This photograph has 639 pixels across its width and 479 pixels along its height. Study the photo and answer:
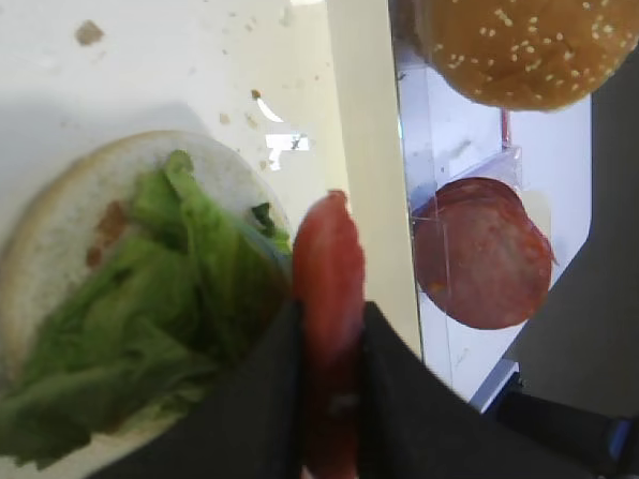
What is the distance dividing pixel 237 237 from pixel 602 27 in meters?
0.157

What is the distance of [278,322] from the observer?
105 mm

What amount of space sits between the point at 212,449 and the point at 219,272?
6.6cm

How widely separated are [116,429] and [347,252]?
6.0 cm

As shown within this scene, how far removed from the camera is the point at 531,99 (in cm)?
21.2

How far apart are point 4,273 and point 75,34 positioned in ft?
0.202

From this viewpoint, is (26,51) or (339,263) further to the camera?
(26,51)

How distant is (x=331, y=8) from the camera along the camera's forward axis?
0.208 m

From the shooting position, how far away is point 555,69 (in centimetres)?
19.9

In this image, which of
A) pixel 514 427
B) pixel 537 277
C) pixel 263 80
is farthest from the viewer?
pixel 514 427

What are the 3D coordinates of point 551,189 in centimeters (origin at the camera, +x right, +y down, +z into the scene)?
(21.4, -4.7, 48.3)

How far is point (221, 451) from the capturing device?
0.063 m

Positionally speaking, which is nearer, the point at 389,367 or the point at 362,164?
the point at 389,367

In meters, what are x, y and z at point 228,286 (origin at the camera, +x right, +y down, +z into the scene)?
(-0.022, 0.011, 0.127)

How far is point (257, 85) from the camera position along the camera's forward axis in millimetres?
184

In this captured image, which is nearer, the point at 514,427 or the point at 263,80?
the point at 263,80

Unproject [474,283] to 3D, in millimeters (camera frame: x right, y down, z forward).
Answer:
(71, 20, 243)

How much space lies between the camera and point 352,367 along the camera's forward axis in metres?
0.099

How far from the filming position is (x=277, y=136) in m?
0.194

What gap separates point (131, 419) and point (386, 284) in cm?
14.7

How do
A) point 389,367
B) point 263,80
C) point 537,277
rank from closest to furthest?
point 389,367, point 263,80, point 537,277

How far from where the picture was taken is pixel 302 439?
104mm

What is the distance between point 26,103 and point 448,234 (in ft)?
0.581
